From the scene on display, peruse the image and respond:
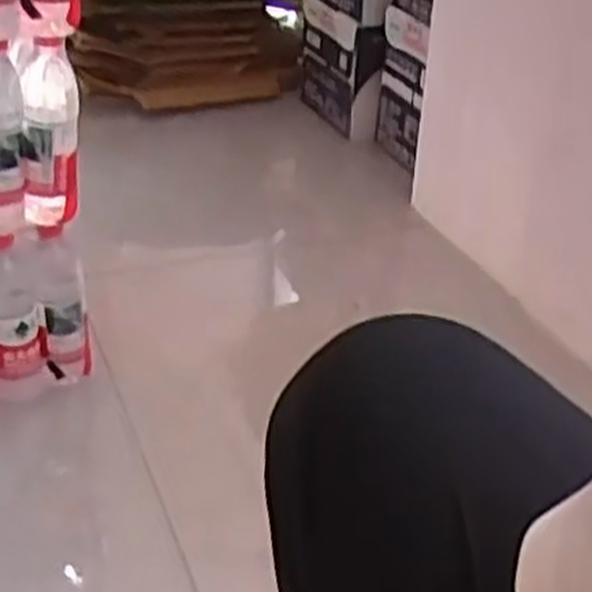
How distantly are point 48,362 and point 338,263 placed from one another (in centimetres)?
48.5

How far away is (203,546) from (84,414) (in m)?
0.266

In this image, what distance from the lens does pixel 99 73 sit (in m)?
1.769

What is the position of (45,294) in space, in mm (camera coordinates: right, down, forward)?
(-284, -2, 1127)

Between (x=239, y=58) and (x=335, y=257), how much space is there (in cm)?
67.5

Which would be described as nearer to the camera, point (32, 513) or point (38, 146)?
point (38, 146)

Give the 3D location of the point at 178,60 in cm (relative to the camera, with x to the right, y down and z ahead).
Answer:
(-22.1, -44.4, 184.9)

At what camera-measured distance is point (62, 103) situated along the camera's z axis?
105.4 cm

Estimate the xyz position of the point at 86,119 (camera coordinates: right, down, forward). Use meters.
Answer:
(-0.384, -0.325, 1.813)

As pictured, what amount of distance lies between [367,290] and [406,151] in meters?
0.421

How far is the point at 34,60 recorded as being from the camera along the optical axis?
1.011m

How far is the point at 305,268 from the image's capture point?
1487 mm

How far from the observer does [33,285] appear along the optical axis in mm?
1115

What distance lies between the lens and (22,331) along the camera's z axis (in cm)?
112.5

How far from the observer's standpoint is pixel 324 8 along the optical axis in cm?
180.4

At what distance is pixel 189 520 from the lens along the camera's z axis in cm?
101.6

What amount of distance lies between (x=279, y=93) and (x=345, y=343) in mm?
1352

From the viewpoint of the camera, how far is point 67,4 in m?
0.969

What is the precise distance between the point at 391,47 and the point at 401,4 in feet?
0.335
